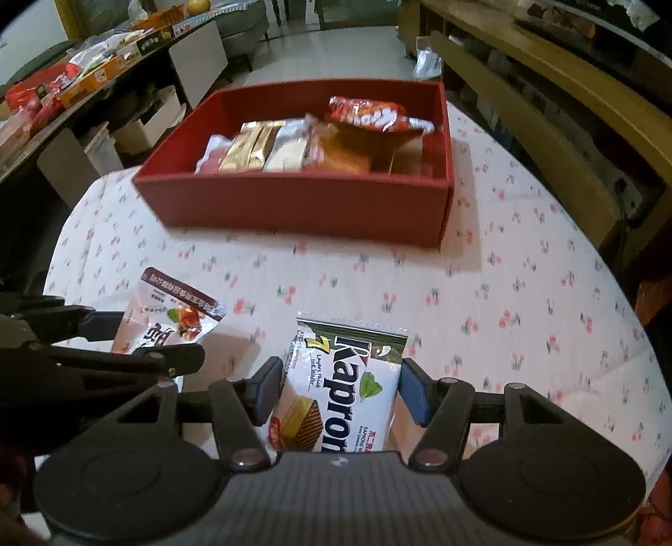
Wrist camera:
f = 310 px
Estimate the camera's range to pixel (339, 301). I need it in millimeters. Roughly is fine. About 230 mm.
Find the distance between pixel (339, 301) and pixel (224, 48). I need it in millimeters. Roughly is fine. Roughly 1609 mm in a straight line.
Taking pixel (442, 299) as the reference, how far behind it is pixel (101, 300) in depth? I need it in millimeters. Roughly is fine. Pixel (101, 300) is farther by 35 mm.
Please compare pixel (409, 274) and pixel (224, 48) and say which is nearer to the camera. That would be pixel (409, 274).
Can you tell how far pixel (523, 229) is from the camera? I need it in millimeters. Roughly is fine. 246 mm from the camera.
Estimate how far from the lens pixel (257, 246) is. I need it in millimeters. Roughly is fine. Depth: 264 mm.
